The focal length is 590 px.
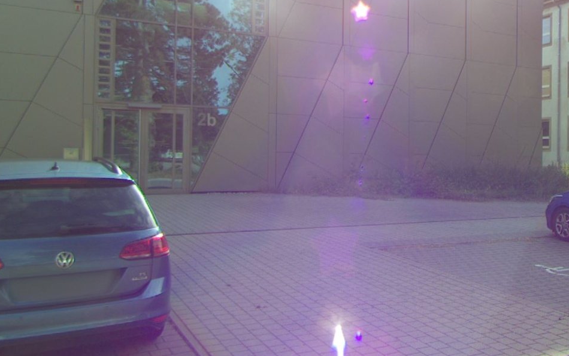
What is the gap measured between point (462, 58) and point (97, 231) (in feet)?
67.4

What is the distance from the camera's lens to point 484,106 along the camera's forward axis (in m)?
22.9

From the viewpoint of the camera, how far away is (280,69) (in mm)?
19529

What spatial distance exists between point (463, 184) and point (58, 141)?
1225cm

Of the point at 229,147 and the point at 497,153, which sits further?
the point at 497,153

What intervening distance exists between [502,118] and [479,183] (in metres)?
5.45

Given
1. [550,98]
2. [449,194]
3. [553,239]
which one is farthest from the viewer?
[550,98]

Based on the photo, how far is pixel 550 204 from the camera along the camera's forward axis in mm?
10877

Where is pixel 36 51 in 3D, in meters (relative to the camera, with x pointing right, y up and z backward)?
(-6.60, 3.31, -16.88)

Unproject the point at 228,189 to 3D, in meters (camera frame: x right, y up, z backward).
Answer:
(-1.65, -0.32, -18.57)

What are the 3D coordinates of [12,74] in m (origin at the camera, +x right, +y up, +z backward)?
(-7.12, 2.69, -16.70)

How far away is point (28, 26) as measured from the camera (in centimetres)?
1680

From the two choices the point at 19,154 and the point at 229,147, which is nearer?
the point at 19,154

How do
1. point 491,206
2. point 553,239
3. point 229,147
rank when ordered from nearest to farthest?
1. point 553,239
2. point 491,206
3. point 229,147

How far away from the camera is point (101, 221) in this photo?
4.30 metres

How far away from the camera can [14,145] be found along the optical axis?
55.0 feet

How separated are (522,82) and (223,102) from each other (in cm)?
1310

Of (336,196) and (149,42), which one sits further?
(149,42)

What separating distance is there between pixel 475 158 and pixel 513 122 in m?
5.07

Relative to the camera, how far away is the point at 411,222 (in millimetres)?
11924

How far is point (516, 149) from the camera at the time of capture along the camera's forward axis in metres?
23.6

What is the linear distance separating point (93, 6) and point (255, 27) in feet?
15.7

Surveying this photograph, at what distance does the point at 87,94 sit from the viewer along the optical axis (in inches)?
684
